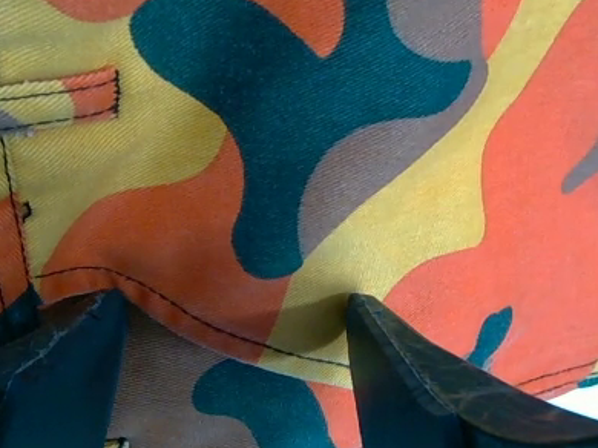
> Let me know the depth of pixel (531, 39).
5.7 inches
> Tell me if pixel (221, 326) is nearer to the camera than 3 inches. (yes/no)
no
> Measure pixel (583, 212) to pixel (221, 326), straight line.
4.8 inches
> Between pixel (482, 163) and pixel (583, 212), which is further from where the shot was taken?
pixel (583, 212)
